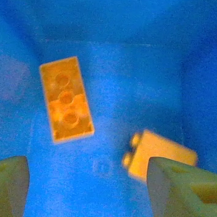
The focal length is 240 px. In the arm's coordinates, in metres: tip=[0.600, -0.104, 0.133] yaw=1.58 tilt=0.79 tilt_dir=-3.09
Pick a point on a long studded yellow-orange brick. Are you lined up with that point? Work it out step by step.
Long studded yellow-orange brick: pixel (66, 98)
Going straight down, the gripper lands at: (92, 164)
Offset right in the image ≈ -0.021 m
Offset up in the image ≈ 0.049 m
Image right, in the arm's axes = (cos(yaw), sin(yaw)) = (cos(1.58), sin(1.58)) = (-0.009, 1.000)
Image up, in the arm's axes = (-sin(yaw), cos(yaw)) = (-1.000, -0.009)
Move = offset right * image right + offset up * image up = -0.021 * (-0.009, 1.000) + 0.049 * (-1.000, -0.009) = (-0.049, -0.021) m
Target = tip + move = (0.600, -0.104) + (-0.049, -0.021) = (0.551, -0.125) m
Length of the move = sqrt((-0.049)^2 + (-0.021)^2) = 0.053 m
Lined up (within 0.02 m)? 0.053 >= 0.02, so no
